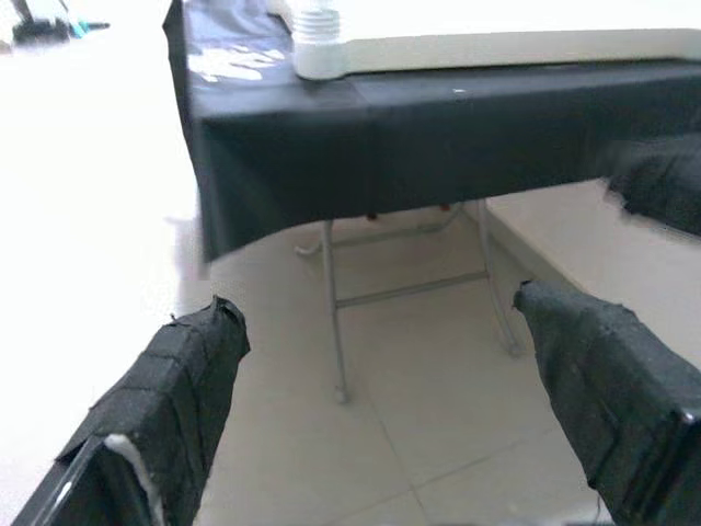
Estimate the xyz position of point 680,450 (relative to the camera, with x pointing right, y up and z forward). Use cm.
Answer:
(4.6, -2.7, 6.1)

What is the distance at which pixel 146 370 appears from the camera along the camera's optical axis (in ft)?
0.231

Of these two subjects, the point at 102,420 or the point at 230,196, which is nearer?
the point at 102,420

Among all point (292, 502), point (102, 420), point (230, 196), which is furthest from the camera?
point (292, 502)

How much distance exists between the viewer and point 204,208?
40.9 cm

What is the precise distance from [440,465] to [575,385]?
0.922 m

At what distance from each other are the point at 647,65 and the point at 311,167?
433 millimetres

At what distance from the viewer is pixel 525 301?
0.103 metres

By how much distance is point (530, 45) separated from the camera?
0.501m

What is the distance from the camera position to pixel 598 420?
0.243 feet

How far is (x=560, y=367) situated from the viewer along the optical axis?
87 mm

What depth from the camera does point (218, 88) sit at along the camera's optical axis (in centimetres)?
44.2

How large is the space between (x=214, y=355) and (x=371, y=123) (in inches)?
14.93

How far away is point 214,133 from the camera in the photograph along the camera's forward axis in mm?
393

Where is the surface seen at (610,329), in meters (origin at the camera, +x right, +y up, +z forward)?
(0.044, -0.012, 0.075)

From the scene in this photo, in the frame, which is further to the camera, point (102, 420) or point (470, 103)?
point (470, 103)
